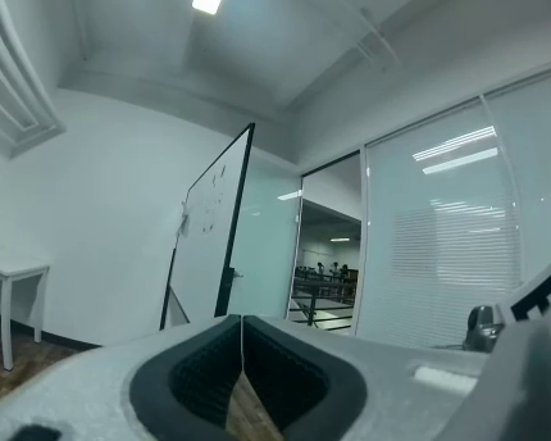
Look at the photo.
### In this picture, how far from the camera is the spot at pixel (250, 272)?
approx. 209 centimeters

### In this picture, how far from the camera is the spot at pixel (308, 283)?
approx. 275 centimeters

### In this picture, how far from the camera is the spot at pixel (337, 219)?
approx. 342 centimeters

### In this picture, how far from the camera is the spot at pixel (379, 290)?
approx. 147 centimeters

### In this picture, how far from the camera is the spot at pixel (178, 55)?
approx. 184 centimeters

